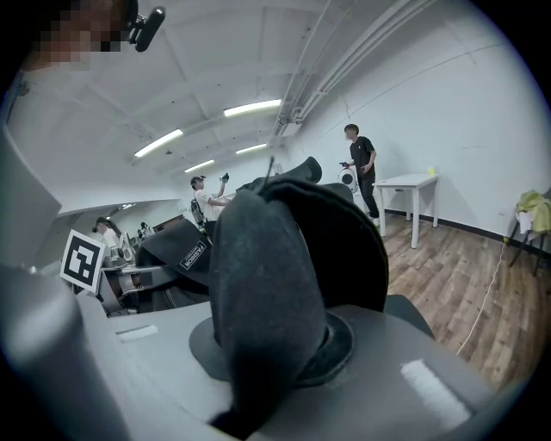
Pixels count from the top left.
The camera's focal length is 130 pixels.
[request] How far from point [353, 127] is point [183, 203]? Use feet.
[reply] distance from point [183, 203] to point [353, 127] is roughly 22.9 feet
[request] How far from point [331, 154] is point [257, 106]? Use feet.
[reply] distance from point [257, 106] to point [331, 154] is roughly 7.3 feet
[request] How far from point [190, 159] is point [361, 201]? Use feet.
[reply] distance from point [361, 201] to point [190, 159] is roughly 19.9 feet
